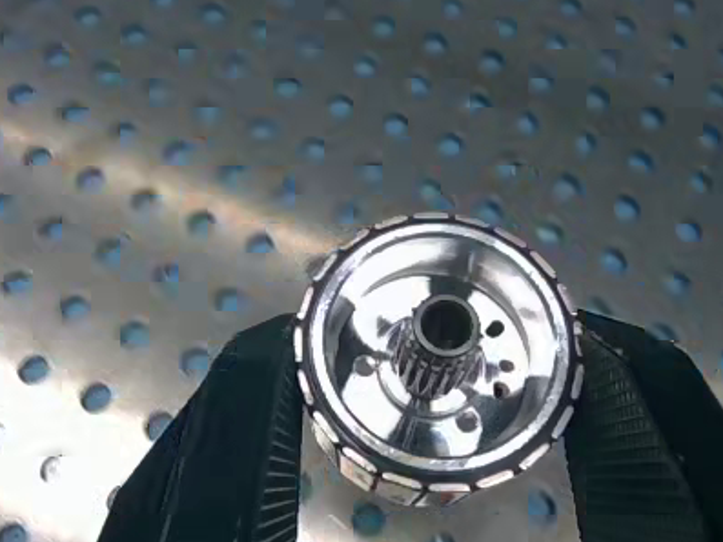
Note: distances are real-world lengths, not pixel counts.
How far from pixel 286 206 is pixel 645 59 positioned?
0.136 m

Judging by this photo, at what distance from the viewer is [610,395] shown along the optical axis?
83 millimetres

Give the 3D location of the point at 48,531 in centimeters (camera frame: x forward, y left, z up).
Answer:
(16.6, 7.3, -6.1)

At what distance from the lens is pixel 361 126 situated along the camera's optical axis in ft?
0.737

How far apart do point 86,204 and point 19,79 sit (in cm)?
5.0

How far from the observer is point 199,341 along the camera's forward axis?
188 mm

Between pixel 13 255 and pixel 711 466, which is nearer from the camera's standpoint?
pixel 711 466

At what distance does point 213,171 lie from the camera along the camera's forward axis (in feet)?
0.697

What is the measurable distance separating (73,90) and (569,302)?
0.180 meters

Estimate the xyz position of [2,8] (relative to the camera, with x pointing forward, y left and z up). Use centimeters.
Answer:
(22.7, 11.7, 8.6)

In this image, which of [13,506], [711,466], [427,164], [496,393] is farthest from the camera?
[427,164]

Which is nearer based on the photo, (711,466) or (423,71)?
(711,466)

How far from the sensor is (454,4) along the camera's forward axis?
25.2 cm

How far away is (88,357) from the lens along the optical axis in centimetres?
18.4

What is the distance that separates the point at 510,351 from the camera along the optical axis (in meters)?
0.094

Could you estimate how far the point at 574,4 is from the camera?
0.256 meters

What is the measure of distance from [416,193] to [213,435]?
0.495 feet

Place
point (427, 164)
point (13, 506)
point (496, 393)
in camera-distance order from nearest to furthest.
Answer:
point (496, 393), point (13, 506), point (427, 164)

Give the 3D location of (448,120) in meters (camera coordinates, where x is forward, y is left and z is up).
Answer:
(0.228, -0.027, 0.048)

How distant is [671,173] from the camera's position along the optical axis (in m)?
0.225

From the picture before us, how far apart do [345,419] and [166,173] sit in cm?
14.3

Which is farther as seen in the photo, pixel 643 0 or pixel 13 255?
pixel 643 0

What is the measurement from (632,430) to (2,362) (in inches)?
6.27
